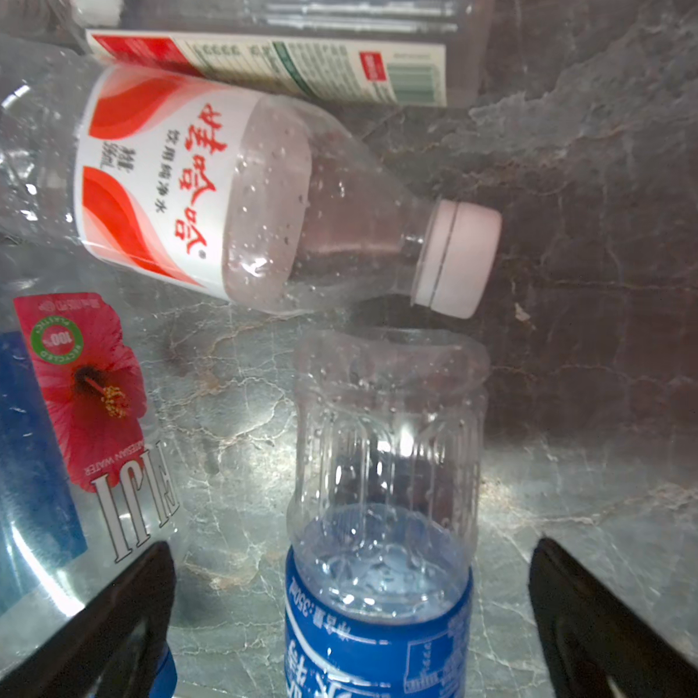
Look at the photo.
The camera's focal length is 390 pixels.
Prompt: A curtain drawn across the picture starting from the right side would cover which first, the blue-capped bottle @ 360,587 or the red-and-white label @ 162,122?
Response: the blue-capped bottle

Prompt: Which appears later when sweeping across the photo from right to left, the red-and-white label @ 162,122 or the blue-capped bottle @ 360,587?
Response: the red-and-white label

